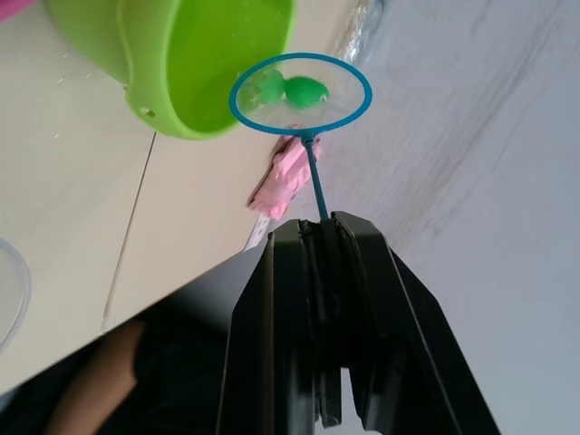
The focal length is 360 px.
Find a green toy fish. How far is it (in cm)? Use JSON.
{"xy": [304, 90], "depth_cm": 19.6}
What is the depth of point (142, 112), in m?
0.177
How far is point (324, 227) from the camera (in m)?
0.084
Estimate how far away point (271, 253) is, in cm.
7.4
